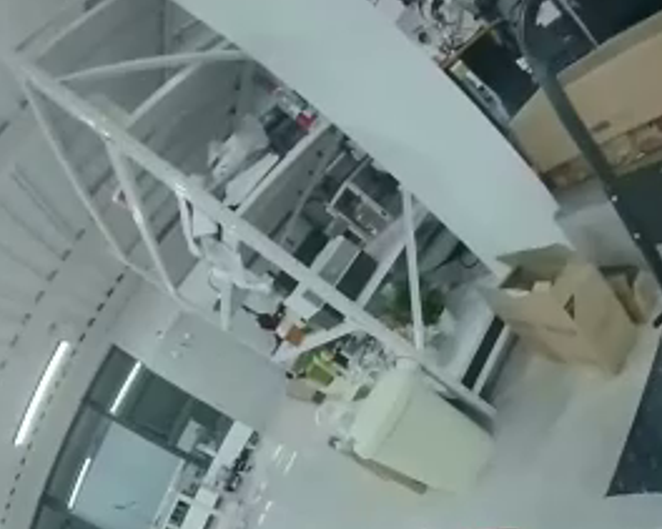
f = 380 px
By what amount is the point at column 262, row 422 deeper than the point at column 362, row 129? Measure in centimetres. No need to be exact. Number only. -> 440
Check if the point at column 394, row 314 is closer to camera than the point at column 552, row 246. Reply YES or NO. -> NO.
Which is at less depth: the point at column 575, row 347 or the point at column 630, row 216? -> point at column 630, row 216
